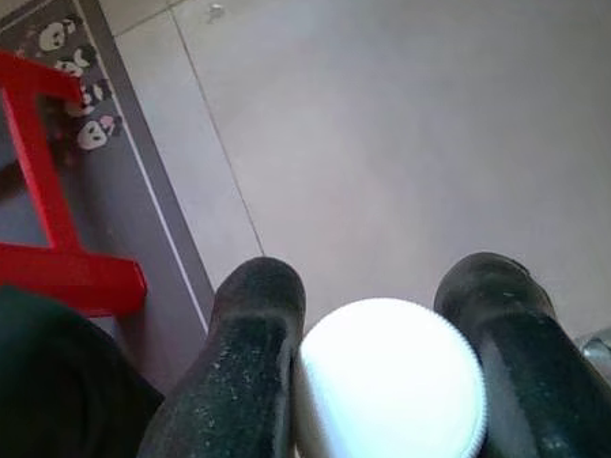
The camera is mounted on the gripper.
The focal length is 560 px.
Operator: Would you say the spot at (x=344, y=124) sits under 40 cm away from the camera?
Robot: No
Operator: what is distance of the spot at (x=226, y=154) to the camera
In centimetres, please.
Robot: Estimated at 72.9 cm.
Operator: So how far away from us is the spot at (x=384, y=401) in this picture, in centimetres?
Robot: It's about 7.2 cm away.
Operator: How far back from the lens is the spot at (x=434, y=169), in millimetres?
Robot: About 650 mm.
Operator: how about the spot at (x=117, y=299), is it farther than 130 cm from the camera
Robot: No
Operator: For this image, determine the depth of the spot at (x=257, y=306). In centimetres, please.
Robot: That's 7.9 cm.
